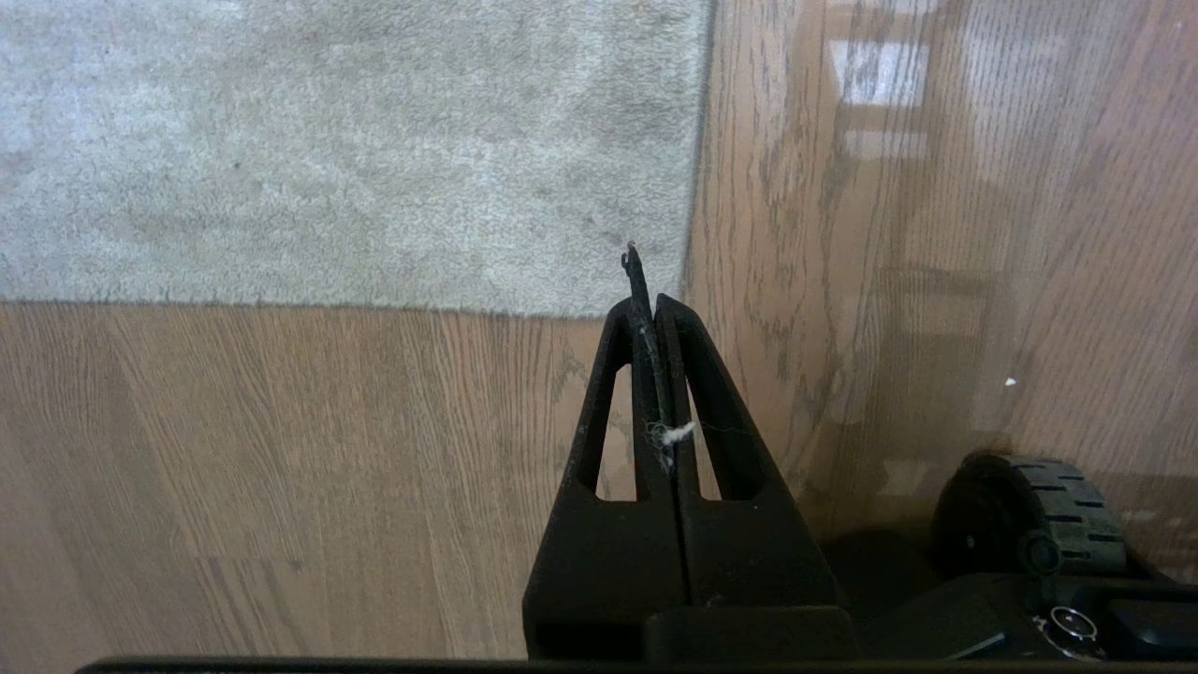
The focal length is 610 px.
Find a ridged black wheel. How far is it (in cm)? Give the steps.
Pixel: (1013, 494)
Edge pixels: (934, 515), (1111, 514)
Apparent size = √((1111 - 934)² + (515 - 514)²) = 177 px
Real size ≈ 13.6 cm
Depth = focal length · real size / apparent size = 610 · 13.6 / 177 = 46.9 cm
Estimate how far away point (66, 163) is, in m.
0.458
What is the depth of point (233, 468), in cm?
58.5
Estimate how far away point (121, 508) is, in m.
0.619
